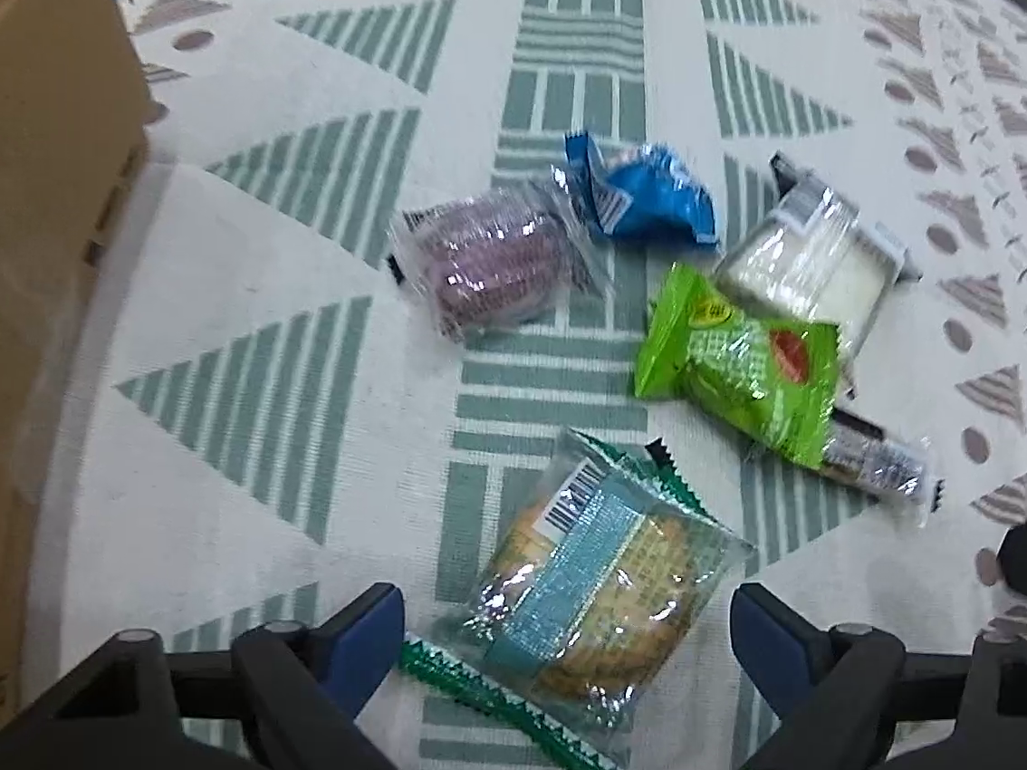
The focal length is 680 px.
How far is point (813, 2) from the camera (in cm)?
29.7
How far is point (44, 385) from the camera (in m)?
0.137
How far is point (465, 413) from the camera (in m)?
0.183
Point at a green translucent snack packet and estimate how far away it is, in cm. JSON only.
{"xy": [764, 374], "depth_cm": 17.7}
